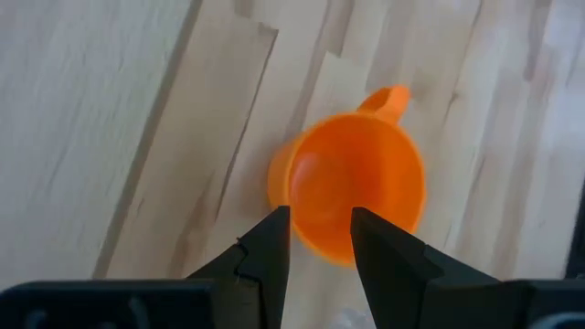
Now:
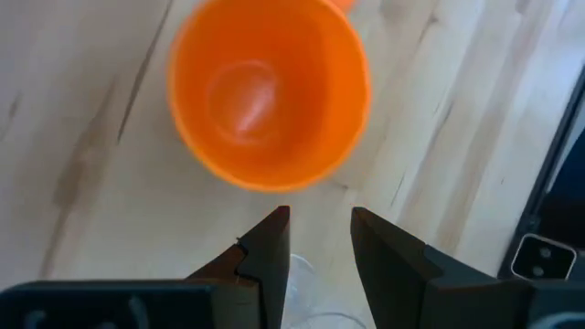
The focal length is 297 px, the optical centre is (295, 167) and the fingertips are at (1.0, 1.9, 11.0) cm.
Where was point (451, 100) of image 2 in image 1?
[482, 156]
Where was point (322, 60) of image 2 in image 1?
[378, 153]
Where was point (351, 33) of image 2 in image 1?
[404, 136]
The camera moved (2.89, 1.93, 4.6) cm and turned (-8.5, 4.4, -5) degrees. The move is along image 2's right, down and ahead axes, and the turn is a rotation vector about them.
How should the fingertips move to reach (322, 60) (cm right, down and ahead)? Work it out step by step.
Same point in image 1: (378, 153)
Lens distortion: small
Corrected for the turn = (378, 153) rotated by (8.5, -4.4, 5) degrees = (358, 115)
Disparity in y = 115 - 60 = 55 px
Pixels from centre = 115 - 167 = -52 px
Depth = (focal length * move down - pixels from centre * move ahead) / disparity = (297 * 1.93 - (-52) * 4.6) / 55 = (573.21 - (-239.2)) / 55 = 812.41 / 55 = 14.8 cm
Right of the camera = (x - centre x) * depth / focal length = (322 - 295) * 14.8 / 297 = 1.3 cm
Down from the camera = (y - centre y) * depth / focal length = (60 - 167) * 14.8 / 297 = -5.3 cm
Offset = (right, down, depth) - fingertips = (1.3, -5.3, 14.8) - (1.0, 1.9, 11.0) = (0.3, -7.2, 3.8) cm
Would closing now pinch that exact spot? no
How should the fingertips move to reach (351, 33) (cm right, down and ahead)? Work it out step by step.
Same point in image 1: (404, 136)
Lens distortion: small
Corrected for the turn = (404, 136) rotated by (8.5, -4.4, 5) degrees = (385, 101)
Disparity in y = 101 - 33 = 68 px
Pixels from centre = 101 - 167 = -66 px
Depth = (focal length * move down - pixels from centre * move ahead) / disparity = (297 * 1.93 - (-66) * 4.6) / 68 = (573.21 - (-303.6)) / 68 = 876.81 / 68 = 12.9 cm
Right of the camera = (x - centre x) * depth / focal length = (351 - 295) * 12.9 / 297 = 2.4 cm
Down from the camera = (y - centre y) * depth / focal length = (33 - 167) * 12.9 / 297 = -5.8 cm
Offset = (right, down, depth) - fingertips = (2.4, -5.8, 12.9) - (1.0, 1.9, 11.0) = (1.4, -7.7, 1.9) cm
Would closing now pinch that exact spot? no
